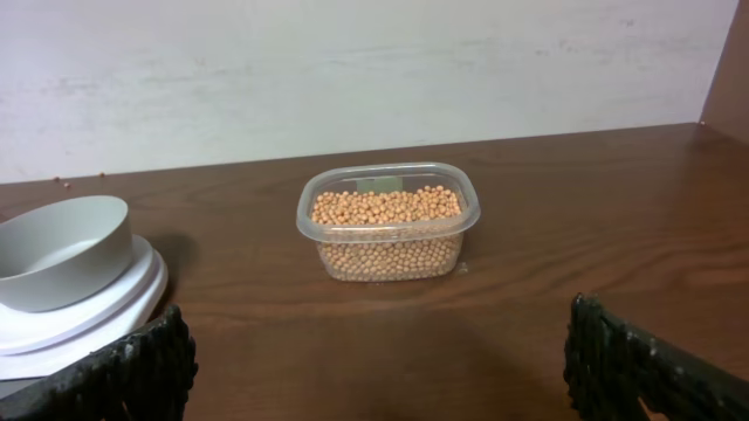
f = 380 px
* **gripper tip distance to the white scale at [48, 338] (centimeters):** 31
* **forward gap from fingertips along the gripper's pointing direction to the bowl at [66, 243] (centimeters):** 24
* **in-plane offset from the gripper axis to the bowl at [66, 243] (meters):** 0.29 to the left, 0.11 down
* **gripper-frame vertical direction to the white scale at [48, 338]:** down
